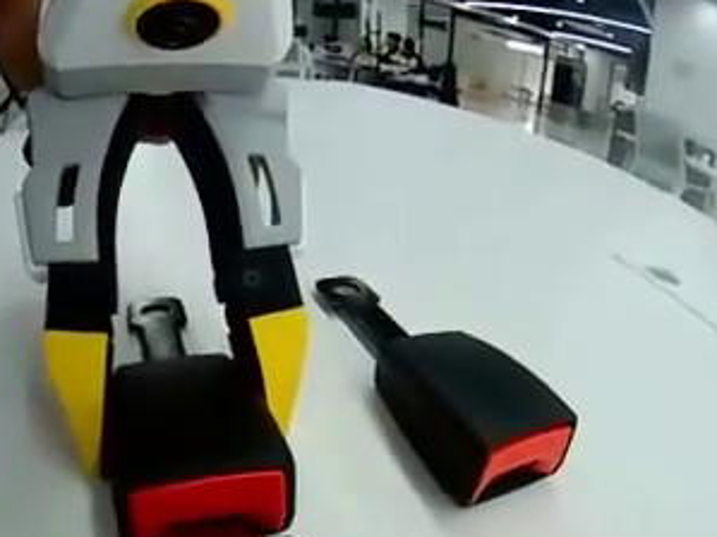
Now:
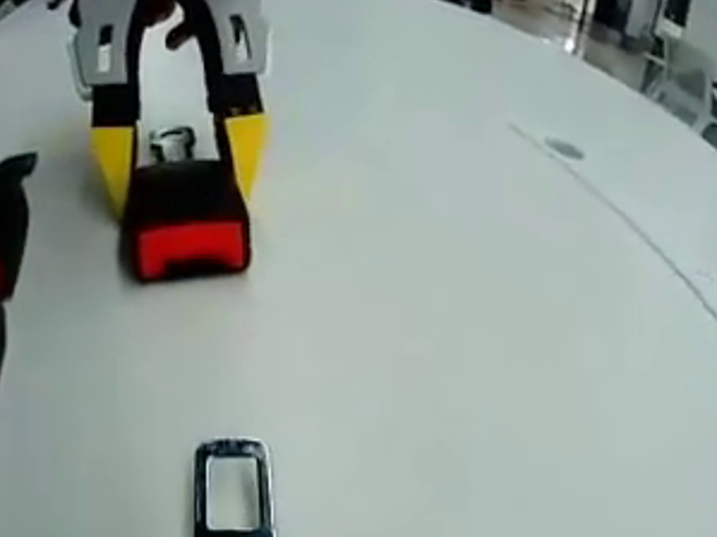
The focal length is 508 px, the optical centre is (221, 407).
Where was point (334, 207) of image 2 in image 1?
hidden
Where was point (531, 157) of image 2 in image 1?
[631, 290]
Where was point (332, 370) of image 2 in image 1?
out of view
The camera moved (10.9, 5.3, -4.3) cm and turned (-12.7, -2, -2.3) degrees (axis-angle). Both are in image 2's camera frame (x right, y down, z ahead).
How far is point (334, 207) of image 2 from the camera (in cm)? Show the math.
Same point in image 1: hidden, so can't triangulate
Depth ~ 24.9 cm
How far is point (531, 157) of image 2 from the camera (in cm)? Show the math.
Same point in image 1: (631, 290)
Lens distortion: too large to triangulate
Depth ~ 31.6 cm
